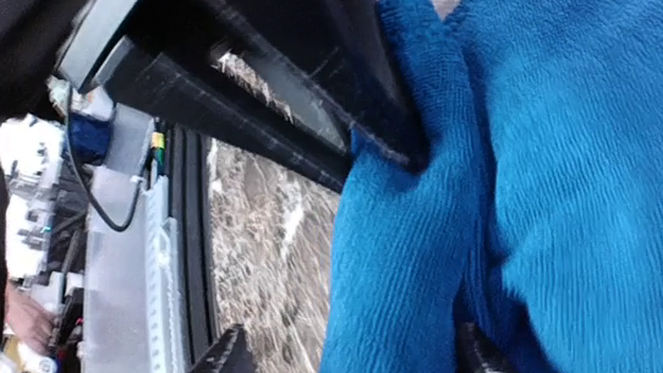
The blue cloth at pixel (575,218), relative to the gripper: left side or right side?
Right, I think.
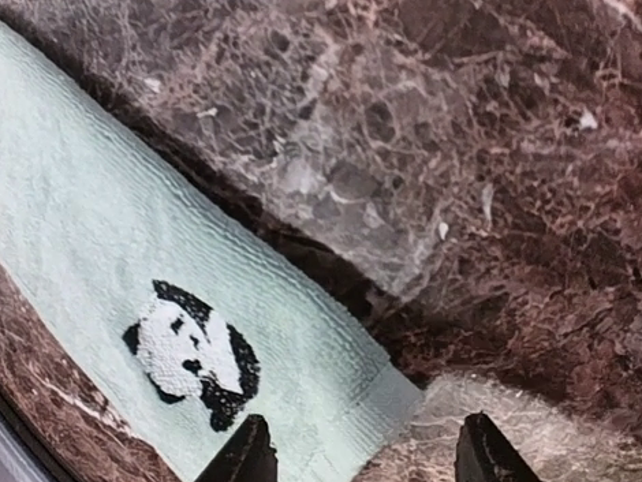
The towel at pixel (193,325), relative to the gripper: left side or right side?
Left, I think.
